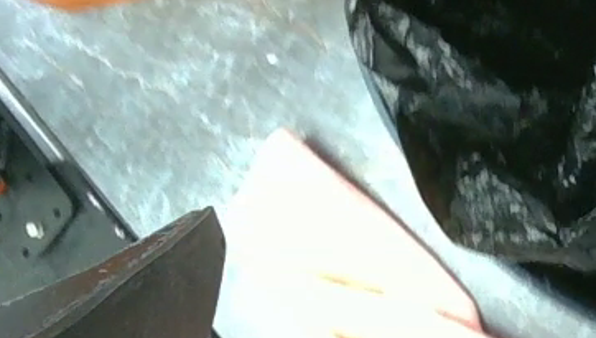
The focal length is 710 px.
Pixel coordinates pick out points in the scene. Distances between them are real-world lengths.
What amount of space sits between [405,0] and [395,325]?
29.6 cm

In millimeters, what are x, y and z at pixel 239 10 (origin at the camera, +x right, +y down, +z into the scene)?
(-39, -111, 511)

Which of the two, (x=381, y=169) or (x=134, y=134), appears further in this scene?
(x=134, y=134)

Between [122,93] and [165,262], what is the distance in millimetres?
448

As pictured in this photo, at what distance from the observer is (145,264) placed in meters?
0.116

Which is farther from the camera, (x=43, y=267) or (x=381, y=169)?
(x=43, y=267)

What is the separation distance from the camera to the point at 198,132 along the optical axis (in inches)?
20.39

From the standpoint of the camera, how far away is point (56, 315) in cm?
9.6

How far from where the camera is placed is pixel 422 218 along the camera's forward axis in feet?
1.430

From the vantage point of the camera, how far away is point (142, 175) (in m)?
0.537

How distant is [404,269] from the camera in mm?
423

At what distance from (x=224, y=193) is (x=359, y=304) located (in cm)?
13.2

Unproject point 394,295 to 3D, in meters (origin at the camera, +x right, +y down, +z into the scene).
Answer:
(0.058, 0.075, 0.420)

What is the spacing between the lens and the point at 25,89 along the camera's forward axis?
59.7cm

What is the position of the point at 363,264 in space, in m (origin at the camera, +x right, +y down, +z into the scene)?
(0.040, 0.057, 0.431)

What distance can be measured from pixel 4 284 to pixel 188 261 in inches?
19.27

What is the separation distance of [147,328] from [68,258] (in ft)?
1.520

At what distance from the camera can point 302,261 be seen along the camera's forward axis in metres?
0.452

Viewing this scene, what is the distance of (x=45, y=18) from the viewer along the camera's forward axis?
0.595 meters
